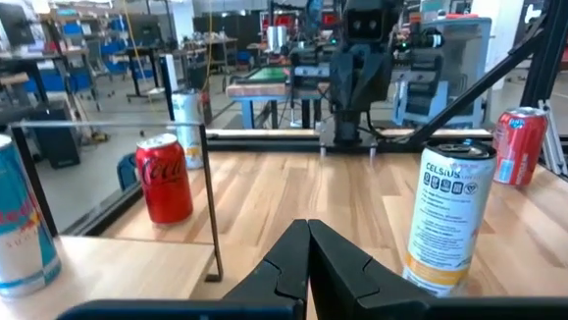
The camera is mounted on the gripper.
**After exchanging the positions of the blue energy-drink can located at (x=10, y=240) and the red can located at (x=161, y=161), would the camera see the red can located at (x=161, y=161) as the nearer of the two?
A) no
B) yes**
B

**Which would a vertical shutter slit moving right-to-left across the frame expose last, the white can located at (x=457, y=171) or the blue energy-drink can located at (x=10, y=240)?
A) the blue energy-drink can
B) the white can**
A

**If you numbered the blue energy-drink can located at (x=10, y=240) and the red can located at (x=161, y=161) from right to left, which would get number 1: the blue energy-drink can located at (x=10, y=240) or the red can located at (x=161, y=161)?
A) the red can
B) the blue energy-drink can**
A

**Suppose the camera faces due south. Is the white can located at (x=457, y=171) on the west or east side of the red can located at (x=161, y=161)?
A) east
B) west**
B

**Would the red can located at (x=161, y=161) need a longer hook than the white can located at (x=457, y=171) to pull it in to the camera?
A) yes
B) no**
A

